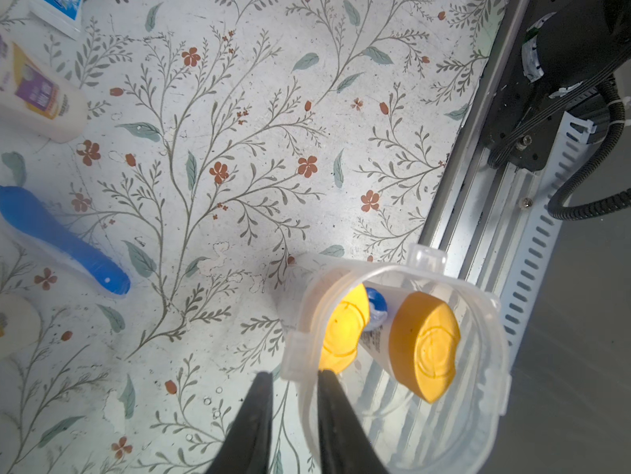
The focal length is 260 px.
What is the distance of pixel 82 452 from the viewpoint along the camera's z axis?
7.56 inches

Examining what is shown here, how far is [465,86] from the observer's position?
25.9 cm

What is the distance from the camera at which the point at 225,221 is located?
0.694 ft

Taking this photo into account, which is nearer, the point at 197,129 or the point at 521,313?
the point at 197,129

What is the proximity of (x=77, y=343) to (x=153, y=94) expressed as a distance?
18.7cm

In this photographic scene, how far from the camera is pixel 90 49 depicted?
0.190m

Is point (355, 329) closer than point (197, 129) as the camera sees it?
Yes

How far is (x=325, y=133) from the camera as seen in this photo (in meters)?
0.229

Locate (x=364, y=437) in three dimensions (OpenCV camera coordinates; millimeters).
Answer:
(11, 43, 62)

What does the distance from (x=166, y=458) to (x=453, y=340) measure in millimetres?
231

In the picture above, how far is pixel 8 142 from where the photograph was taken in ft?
0.588

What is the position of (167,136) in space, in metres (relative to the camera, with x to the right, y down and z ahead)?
(-0.117, -0.074, 0.202)

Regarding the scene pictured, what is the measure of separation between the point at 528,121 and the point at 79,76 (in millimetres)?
375

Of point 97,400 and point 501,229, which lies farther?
point 501,229

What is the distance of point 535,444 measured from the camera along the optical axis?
10.69 inches

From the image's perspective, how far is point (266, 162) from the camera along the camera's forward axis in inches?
8.60

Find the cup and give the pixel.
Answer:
[487, 312]

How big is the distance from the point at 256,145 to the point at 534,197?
0.276 meters
